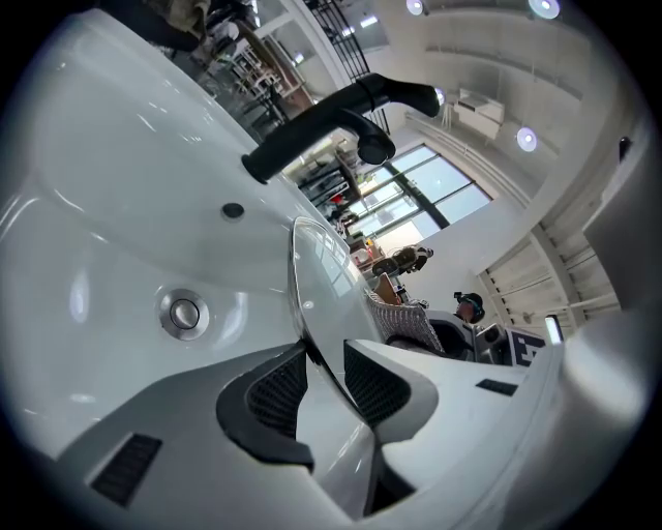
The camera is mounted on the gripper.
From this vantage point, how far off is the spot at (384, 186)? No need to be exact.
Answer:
Looks like 15 feet.
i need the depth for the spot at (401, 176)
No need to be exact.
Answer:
The spot at (401, 176) sits about 14 feet away.
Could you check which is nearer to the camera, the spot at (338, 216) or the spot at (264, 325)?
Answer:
The spot at (264, 325) is nearer.
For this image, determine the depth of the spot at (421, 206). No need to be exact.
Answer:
Depth: 13 feet.
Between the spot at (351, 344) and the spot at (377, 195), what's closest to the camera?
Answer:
The spot at (351, 344) is nearer.
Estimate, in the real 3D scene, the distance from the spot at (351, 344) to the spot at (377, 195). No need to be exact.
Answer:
Around 17 feet, point to point.
